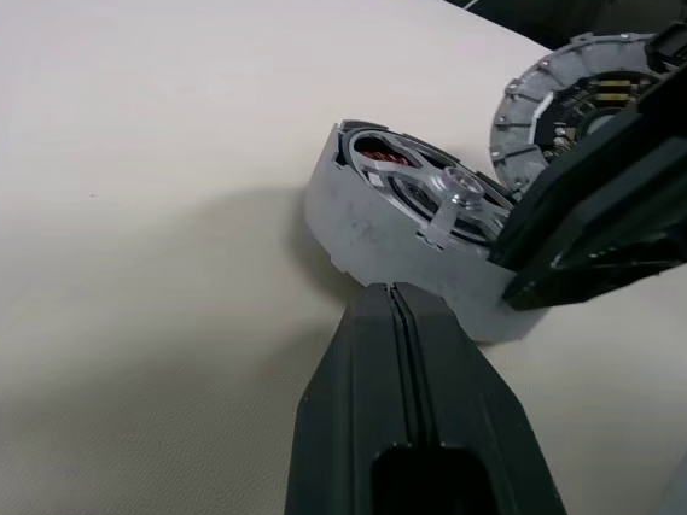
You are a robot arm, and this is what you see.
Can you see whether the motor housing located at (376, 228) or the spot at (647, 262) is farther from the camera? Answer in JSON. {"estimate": "motor housing located at (376, 228)"}
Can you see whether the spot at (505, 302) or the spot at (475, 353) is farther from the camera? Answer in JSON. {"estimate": "spot at (505, 302)"}
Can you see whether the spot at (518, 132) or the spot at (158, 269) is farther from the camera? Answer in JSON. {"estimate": "spot at (518, 132)"}
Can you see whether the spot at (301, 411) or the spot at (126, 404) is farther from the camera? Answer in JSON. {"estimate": "spot at (126, 404)"}
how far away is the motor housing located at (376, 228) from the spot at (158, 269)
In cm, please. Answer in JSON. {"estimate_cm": 6.4}
